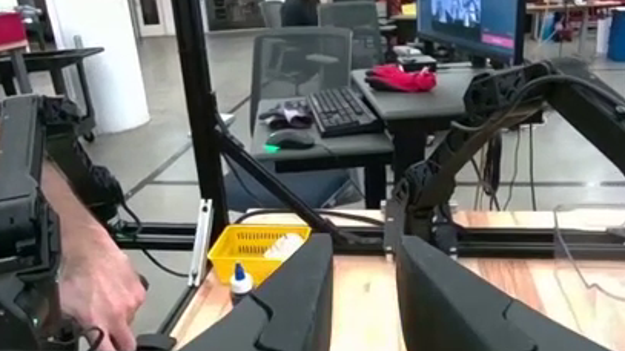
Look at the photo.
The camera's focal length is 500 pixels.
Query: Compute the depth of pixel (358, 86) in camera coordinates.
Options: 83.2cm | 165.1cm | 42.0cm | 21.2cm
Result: 165.1cm
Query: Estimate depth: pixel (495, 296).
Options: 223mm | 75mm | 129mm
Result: 75mm
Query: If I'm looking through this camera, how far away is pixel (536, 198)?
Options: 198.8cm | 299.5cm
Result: 299.5cm
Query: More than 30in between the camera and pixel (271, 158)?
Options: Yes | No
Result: Yes
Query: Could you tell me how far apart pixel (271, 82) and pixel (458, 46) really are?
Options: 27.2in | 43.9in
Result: 43.9in
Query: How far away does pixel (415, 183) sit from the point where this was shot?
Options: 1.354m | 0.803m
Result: 0.803m
